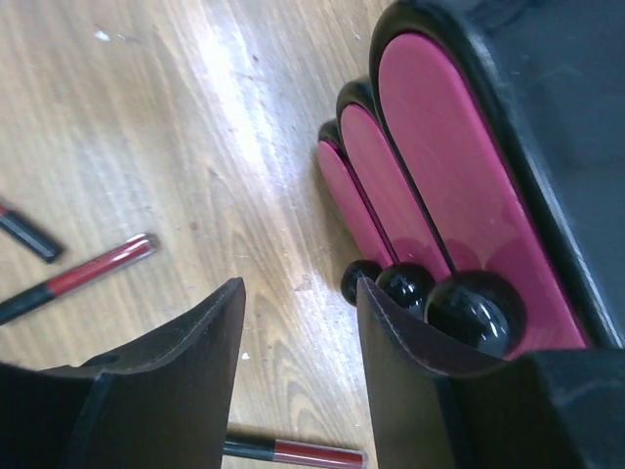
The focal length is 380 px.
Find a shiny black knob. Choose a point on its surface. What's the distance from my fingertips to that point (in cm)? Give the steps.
Where the fingertips would meet: at (299, 287), depth ≈ 14.9 cm
Shiny black knob: at (474, 307), depth ≈ 11.3 cm
Ahead = object depth - fingertip depth = 11.3 - 14.9 = -3.6 cm
Right of the fingertips ≈ 5.3 cm
Down from the fingertips ≈ 0.1 cm
Distance = √(ahead² + right² + down²) = √((-3.6)² + 5.3² + 0.1²) = 6.4 cm
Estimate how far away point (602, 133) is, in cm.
9.5
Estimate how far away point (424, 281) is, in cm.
17.1
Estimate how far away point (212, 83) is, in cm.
26.1
